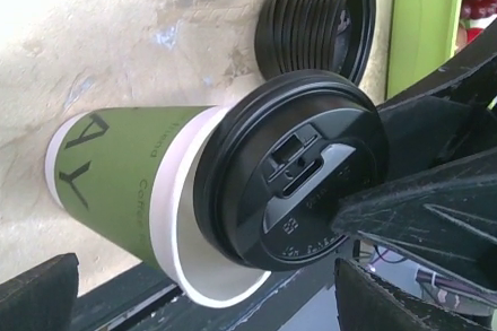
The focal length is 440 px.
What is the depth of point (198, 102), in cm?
30.6
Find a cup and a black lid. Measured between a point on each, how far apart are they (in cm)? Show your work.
Cup: pixel (122, 165), depth ≈ 17.5 cm
Black lid: pixel (303, 144), depth ≈ 15.6 cm
Difference across the image ≈ 6.9 cm
Depth difference = 17.5 - 15.6 = 1.9 cm
Total distance = √(difference across the image² + depth difference²) = √(6.9² + 1.9²) = 7.2 cm
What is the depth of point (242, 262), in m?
0.173
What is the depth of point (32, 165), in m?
0.224
